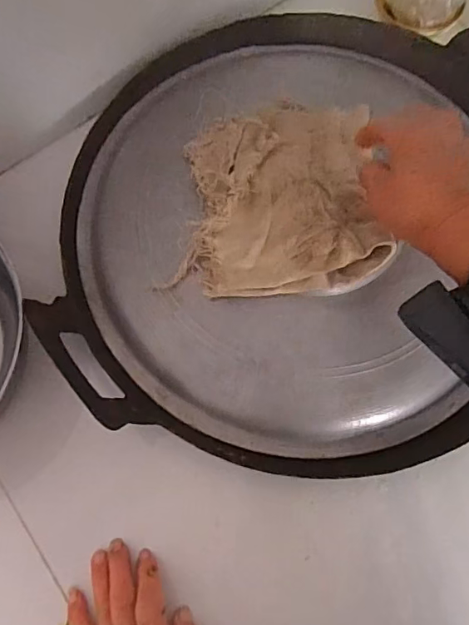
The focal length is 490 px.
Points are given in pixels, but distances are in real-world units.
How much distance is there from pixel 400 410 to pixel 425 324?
128 mm

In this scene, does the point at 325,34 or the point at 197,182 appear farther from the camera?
the point at 325,34

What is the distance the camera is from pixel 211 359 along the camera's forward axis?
1.391ft

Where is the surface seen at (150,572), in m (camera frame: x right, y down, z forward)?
(-0.067, 0.209, 0.388)

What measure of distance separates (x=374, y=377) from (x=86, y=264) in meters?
0.286

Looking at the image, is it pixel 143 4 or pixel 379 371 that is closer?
pixel 379 371

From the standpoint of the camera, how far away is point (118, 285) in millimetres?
454

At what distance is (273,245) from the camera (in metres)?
0.427

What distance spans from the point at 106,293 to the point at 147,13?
0.290 m

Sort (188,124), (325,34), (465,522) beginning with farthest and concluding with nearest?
(325,34)
(188,124)
(465,522)

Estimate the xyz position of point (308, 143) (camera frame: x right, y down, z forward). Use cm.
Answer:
(6.9, -15.6, 45.9)

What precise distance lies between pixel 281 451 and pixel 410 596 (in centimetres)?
15.7

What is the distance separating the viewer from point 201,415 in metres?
0.422

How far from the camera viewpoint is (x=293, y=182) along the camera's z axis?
0.442 meters

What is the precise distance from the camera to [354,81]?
516 millimetres

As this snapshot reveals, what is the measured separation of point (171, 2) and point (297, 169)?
228 mm

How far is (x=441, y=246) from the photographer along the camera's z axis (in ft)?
1.056

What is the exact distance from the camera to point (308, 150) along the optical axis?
1.503 feet

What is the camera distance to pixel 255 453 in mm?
414

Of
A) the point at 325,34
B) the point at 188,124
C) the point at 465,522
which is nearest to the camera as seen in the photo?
the point at 465,522

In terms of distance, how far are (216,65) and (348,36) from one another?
152mm

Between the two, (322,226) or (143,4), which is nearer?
(322,226)

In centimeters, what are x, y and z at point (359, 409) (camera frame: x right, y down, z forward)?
(10.8, 8.4, 41.6)
